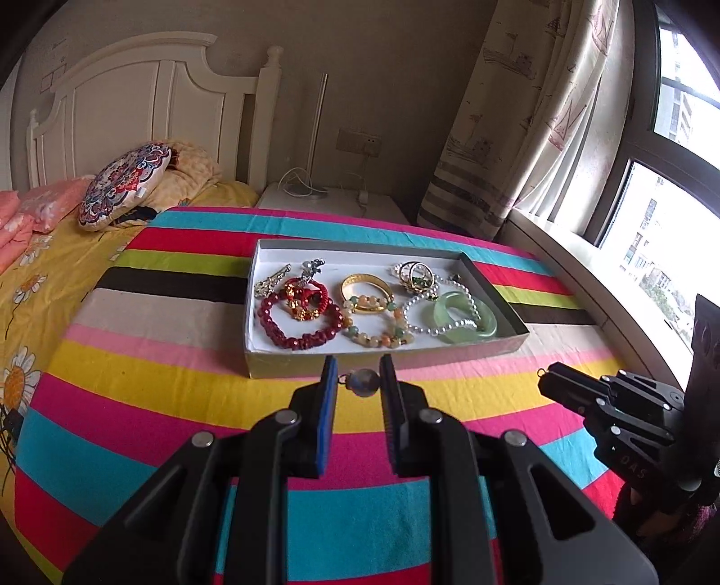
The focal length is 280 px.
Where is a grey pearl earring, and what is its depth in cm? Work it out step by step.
Position in the image: (363, 381)
Edge pixels: (355, 370), (366, 397)
Size in the image = √((366 - 355)² + (397 - 370)²) = 29 px
Real size ≈ 1.3 cm
Distance = focal length · real size / size in the image = 280 · 1.3 / 29 = 12.6 cm
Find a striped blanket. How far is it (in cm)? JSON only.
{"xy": [180, 396], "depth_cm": 17.1}
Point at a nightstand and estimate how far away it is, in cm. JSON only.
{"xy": [333, 200], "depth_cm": 94.1}
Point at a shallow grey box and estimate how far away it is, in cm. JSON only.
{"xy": [495, 349], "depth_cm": 26.4}
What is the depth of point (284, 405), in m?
0.19
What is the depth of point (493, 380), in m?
0.25
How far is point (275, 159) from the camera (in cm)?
96.1
